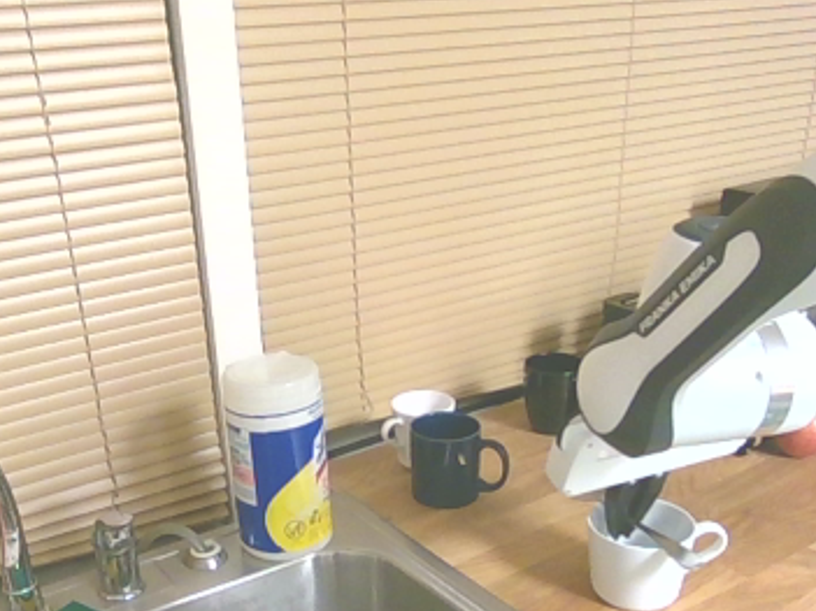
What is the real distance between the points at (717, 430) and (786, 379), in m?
0.059
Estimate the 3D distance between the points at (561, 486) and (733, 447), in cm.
18.2
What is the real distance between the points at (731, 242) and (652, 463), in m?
0.340
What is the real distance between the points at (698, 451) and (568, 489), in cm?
13.5
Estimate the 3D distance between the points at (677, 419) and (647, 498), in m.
0.274
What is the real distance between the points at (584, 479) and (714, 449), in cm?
13.8
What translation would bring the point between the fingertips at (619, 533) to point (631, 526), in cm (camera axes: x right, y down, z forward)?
0.7, -0.9, -1.5
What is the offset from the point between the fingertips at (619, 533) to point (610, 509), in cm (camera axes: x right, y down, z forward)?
-1.7, -2.6, -2.4
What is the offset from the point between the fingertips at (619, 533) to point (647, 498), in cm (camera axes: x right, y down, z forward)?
1.2, -3.9, -4.3
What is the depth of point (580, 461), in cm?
81.5
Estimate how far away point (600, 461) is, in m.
0.825
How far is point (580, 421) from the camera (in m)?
0.805
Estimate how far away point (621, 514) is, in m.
0.900
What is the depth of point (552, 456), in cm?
83.7
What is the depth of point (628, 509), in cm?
89.9
